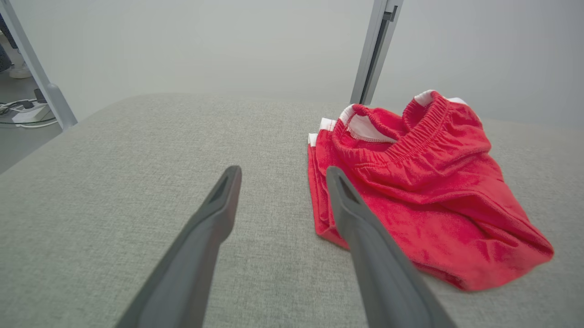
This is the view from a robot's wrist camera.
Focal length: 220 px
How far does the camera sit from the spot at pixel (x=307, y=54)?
roughly 615 mm
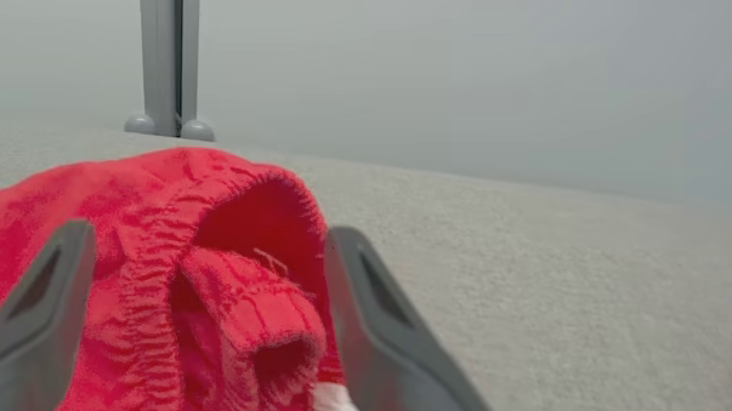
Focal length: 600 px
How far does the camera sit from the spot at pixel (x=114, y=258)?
roughly 169 mm
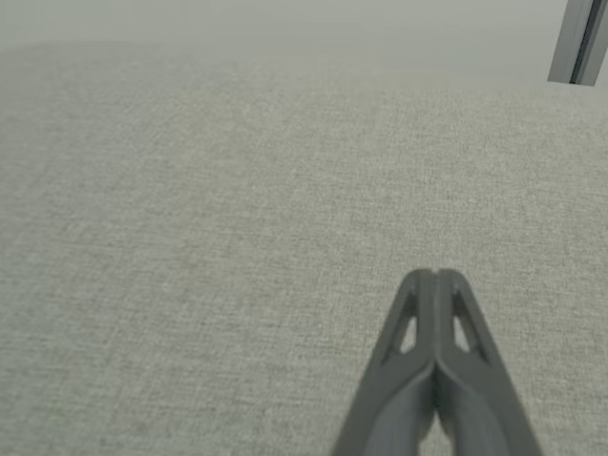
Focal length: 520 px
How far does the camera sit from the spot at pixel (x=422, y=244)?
roughly 212 mm
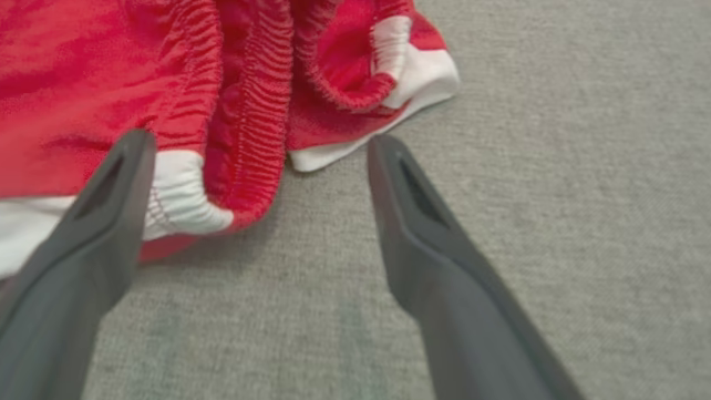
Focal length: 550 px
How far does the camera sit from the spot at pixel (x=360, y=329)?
roughly 145 mm
